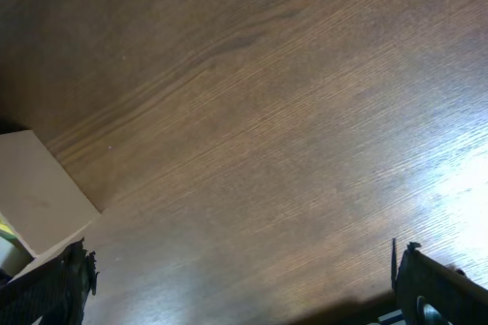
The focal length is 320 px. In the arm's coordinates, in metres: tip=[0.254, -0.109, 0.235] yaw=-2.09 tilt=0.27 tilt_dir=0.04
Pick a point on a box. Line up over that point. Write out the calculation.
Box: at (5, 163)
Going straight down, the gripper lands at: (280, 136)
Offset right in the picture: about -0.278 m
Offset up in the picture: about -0.027 m
Picture right, in the arm's axes = (cos(yaw), sin(yaw)) = (cos(-2.09), sin(-2.09)) = (-0.496, -0.868)
Picture up, in the arm's axes = (-sin(yaw), cos(yaw)) = (0.868, -0.496)
Move = offset right * picture right + offset up * picture up = -0.278 * (-0.496, -0.868) + (-0.027) * (0.868, -0.496) = (0.114, 0.255) m
Goal = tip + move = (0.254, -0.109) + (0.114, 0.255) = (0.368, 0.146) m
Distance to move = sqrt(0.114^2 + 0.255^2) = 0.279 m
Lined up before the move (within 0.02 m)? 0.279 >= 0.02, so no
